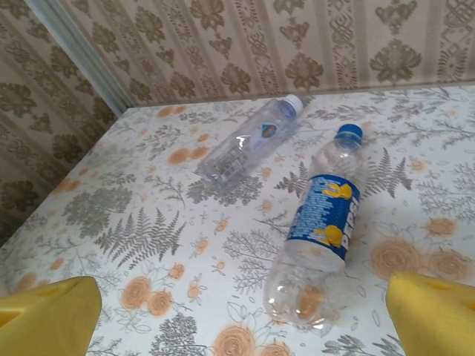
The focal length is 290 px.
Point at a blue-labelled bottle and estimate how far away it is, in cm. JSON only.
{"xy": [304, 289], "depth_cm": 28.2}
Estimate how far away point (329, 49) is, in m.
0.455
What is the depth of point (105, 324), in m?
0.337
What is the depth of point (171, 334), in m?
0.300
